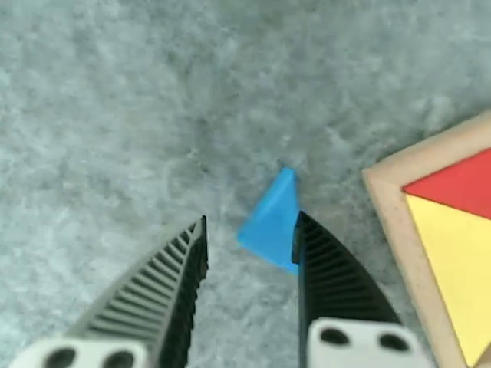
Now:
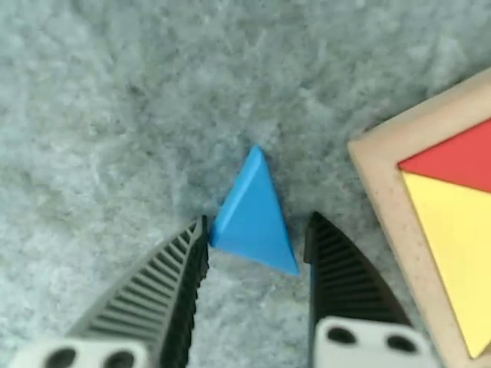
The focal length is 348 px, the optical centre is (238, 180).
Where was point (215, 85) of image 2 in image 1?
[263, 121]
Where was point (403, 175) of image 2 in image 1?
[407, 196]
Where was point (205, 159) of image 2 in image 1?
[250, 177]
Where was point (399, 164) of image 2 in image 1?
[403, 187]
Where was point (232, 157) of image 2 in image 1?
[270, 177]
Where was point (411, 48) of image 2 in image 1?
[412, 102]
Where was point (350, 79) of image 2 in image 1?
[365, 122]
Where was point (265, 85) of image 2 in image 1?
[300, 123]
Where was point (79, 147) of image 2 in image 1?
[152, 163]
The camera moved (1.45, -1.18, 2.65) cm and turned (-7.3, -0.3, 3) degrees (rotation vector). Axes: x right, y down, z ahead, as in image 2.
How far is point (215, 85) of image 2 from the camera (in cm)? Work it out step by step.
In image 1: (263, 121)
Lens distortion: small
Corrected for the turn = (263, 121) rotated by (7.3, 0.3, -3) degrees = (261, 73)
Parallax in x = 261 - 215 = 46 px
Pixels from centre = 261 - 238 = 23 px
Depth = (focal length * move right - pixels from centre * move ahead) / parallax = (348 * 1.45 - 23 * 2.65) / 46 = (504.6 - 60.95) / 46 = 443.65 / 46 = 9.6 cm
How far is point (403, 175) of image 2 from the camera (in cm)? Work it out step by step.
In image 1: (407, 196)
Lens distortion: small
Corrected for the turn = (407, 196) rotated by (7.3, 0.3, -3) degrees = (409, 143)
Parallax in y = 143 - 175 = -32 px
Pixels from centre = 143 - 180 = -37 px
Depth = (focal length * move down - pixels from centre * move ahead) / parallax = (348 * (-1.18) - (-37) * 2.65) / (-32) = (-410.64 - (-98.05)) / (-32) = -312.59 / (-32) = 9.8 cm
